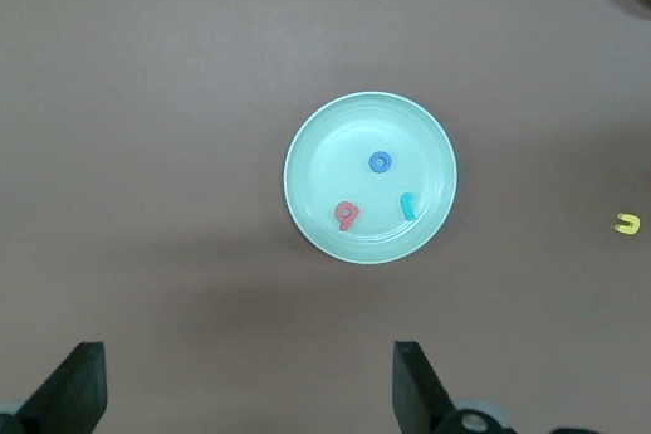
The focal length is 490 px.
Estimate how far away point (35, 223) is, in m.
0.58
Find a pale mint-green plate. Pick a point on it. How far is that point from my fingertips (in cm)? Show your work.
Where the fingertips would meet: pixel (251, 352), depth ≈ 16.4 cm
Pale mint-green plate: pixel (329, 171), depth ≈ 57.2 cm
Forward = object depth - fingertip depth = 57.2 - 16.4 = 40.8 cm
Right of the fingertips ≈ 6.7 cm
Down from the fingertips ≈ -5.8 cm
Total distance = sqrt(forward^2 + right^2 + down^2) = sqrt(40.8^2 + 6.7^2 + (-5.8)^2) = 41.8 cm
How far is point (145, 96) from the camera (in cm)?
56.5
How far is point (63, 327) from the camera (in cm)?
58.9
